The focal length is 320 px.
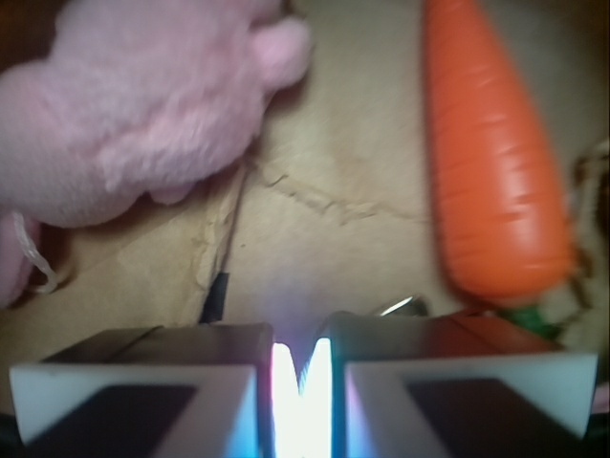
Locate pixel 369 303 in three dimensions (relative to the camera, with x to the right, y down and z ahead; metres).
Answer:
(0.018, 0.021, 0.090)

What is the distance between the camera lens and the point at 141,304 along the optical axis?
0.082m

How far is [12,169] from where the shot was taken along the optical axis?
0.172 ft

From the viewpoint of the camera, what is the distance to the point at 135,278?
0.270 ft

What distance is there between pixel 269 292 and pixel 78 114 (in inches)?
2.35

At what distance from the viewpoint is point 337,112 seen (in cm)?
9.1

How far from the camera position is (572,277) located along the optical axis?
91 millimetres

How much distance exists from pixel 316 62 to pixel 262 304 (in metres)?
0.071

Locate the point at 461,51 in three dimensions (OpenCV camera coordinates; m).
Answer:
(0.039, -0.044, 0.077)

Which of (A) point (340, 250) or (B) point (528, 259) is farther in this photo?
(A) point (340, 250)

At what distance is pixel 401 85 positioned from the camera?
0.092 metres

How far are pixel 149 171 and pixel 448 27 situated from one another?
3.21 inches

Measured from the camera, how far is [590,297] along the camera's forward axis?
0.301 ft

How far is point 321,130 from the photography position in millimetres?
90

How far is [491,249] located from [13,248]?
0.111m

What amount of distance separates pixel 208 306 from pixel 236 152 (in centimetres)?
4.3

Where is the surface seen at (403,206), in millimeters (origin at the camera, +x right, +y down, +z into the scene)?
(28, -7, 92)

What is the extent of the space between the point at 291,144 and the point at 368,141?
0.022 m

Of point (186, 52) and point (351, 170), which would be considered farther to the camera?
point (351, 170)

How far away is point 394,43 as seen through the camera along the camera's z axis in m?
0.092

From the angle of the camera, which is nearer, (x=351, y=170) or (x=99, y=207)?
(x=99, y=207)
